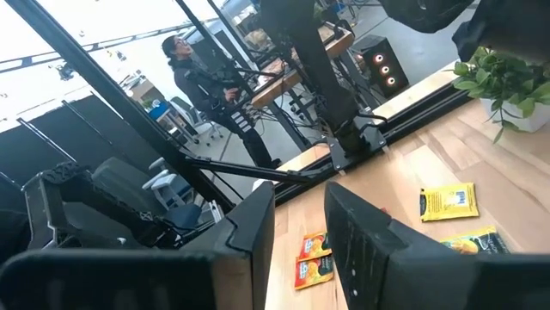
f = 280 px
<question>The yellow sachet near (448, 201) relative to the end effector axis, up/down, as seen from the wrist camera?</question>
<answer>down by 15.8 cm</answer>
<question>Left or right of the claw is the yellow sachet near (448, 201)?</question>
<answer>right</answer>
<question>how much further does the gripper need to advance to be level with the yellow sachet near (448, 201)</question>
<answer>roughly 26.9 cm</answer>
